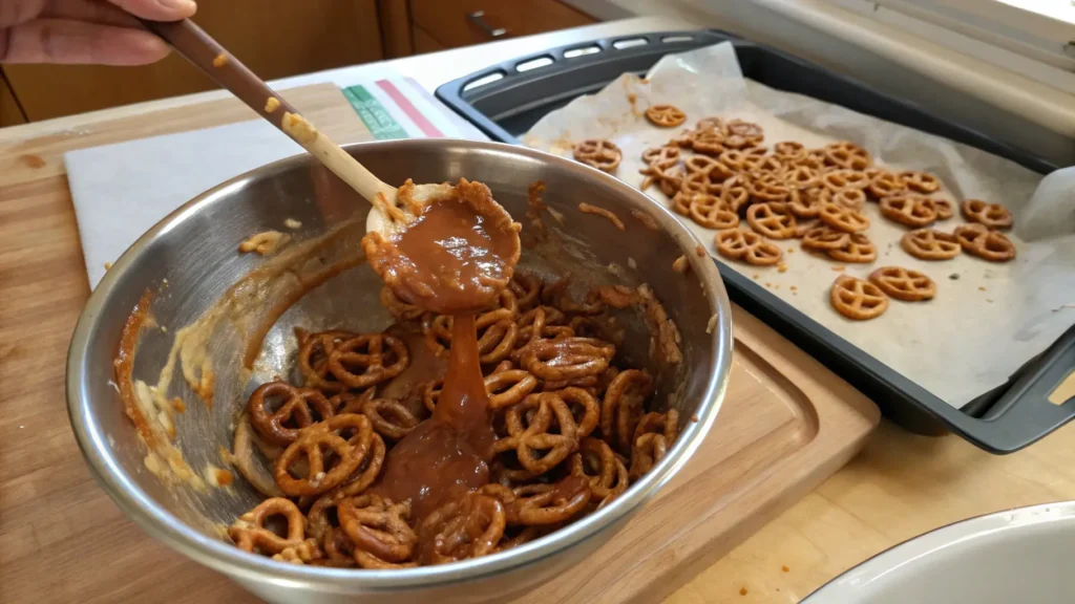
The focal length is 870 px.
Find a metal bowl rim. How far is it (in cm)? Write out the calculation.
Position in the image: (421, 574)
Edge pixels: (83, 450), (728, 359)
Span in pixels = sqrt((728 - 83)^2 + (450 - 359)^2) = 651 px
Actual span: about 22.0 cm
Distance from the camera = focal length * actual span / span in pixels = 870 * 22.0 / 651 = 29.4 cm
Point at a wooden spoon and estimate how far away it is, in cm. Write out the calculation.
Position in the image: (290, 121)
Edge pixels: (140, 19), (408, 213)
Span in pixels = sqrt((408 - 140)^2 + (213 - 19)^2) = 331 px
Actual span: about 15.1 cm
Distance from the camera = focal length * actual span / span in pixels = 870 * 15.1 / 331 = 39.7 cm
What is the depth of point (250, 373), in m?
0.453
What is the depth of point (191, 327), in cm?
41.7
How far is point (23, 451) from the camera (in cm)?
40.9
